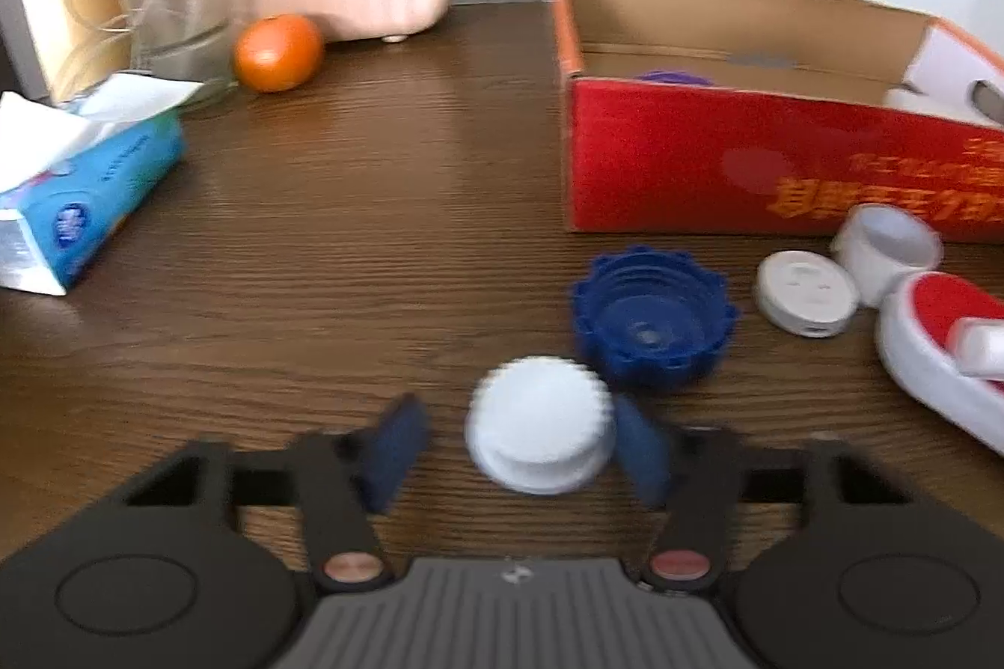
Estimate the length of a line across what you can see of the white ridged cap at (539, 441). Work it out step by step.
Actual span ≈ 4.0 cm
Edge pixels: (539, 356), (539, 495)
Span in the image = 495 - 356 = 139 px
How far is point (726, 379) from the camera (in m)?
0.180
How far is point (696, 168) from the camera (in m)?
0.210
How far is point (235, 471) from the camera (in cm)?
8.3
